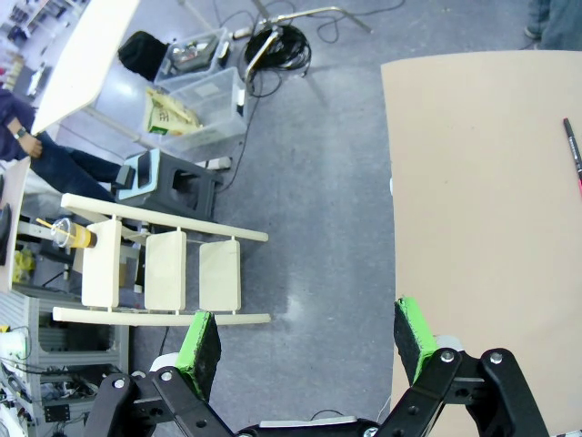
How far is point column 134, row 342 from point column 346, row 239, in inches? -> Approximately 57 in.
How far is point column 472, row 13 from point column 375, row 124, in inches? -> Approximately 37 in.
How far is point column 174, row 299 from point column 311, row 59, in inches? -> Approximately 56 in.
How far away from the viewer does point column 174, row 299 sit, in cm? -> Approximately 119 cm.
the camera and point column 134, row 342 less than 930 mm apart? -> No.
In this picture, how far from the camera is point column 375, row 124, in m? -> Approximately 1.45 m.
